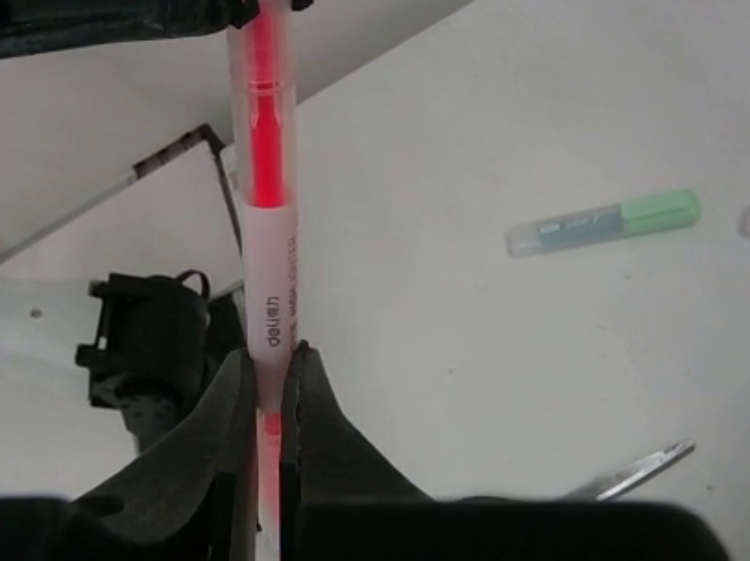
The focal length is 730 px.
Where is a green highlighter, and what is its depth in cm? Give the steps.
Pixel: (660, 211)
Edge pixels: (506, 241), (698, 205)
Apparent span = sqrt((698 - 506)**2 + (241 - 205)**2) = 195 px
Physical span ~ 12.3 cm
Distance from the camera = focal length * physical span / apparent span = 730 * 12.3 / 195 = 46.0 cm
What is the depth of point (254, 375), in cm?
12.7
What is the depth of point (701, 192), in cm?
47.1
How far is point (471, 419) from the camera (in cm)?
46.5
